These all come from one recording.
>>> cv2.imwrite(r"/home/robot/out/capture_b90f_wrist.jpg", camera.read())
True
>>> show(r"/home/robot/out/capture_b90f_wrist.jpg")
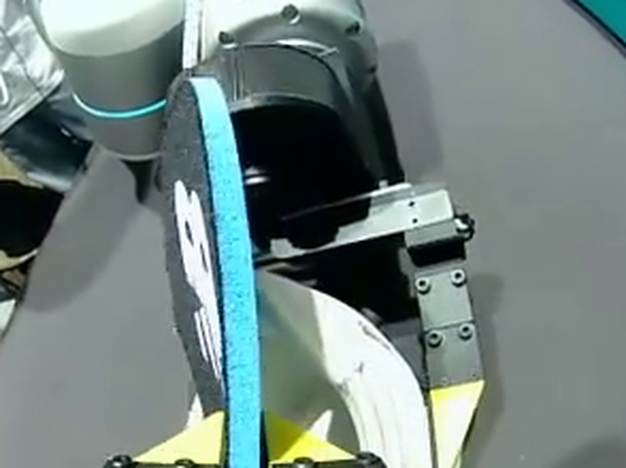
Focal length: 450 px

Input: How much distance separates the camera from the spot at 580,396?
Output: The distance from the camera to the spot at 580,396 is 170 millimetres.
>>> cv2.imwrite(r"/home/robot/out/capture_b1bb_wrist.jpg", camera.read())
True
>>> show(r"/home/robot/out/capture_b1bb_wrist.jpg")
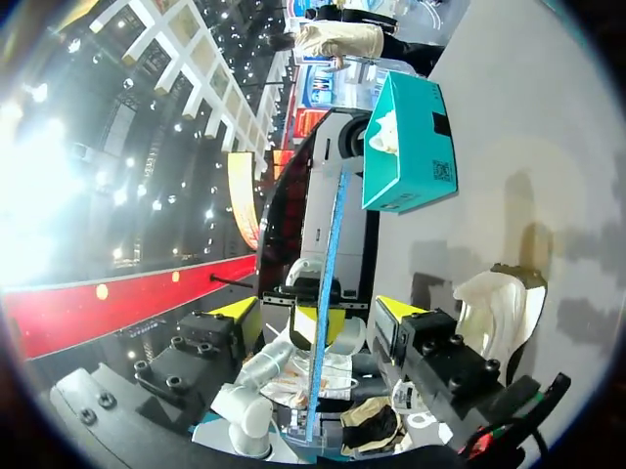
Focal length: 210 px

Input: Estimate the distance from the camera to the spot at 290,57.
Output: The spot at 290,57 sits 6232 millimetres from the camera.
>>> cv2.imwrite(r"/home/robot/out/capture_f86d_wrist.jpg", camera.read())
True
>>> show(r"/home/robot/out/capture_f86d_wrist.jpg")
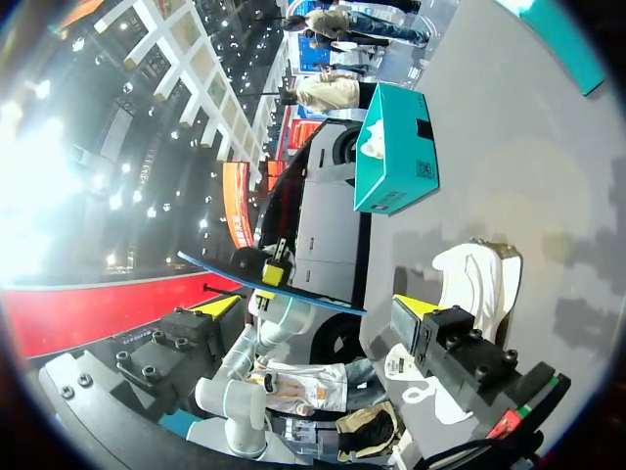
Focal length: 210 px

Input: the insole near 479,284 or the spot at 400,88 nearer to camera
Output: The nearer to the camera, of the insole near 479,284 and the spot at 400,88, is the insole near 479,284.
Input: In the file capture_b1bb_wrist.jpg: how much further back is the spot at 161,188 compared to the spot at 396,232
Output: The front-to-back separation from the spot at 396,232 back to the spot at 161,188 is 3639 millimetres.
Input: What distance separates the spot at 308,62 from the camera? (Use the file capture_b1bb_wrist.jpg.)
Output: By my estimate, the spot at 308,62 is 5838 millimetres from the camera.
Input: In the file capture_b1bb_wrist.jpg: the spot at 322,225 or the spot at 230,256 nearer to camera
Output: Between the spot at 322,225 and the spot at 230,256, the lens is nearest to the spot at 322,225.
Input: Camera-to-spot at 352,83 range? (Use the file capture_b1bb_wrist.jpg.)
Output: In camera coordinates, the spot at 352,83 has a depth of 5211 millimetres.
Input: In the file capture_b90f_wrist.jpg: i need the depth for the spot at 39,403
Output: The range from the camera to the spot at 39,403 is 287 millimetres.
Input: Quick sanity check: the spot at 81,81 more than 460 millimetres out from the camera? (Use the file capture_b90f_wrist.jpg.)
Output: No
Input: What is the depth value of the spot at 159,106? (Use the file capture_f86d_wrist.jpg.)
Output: The spot at 159,106 is at a depth of 3568 millimetres.
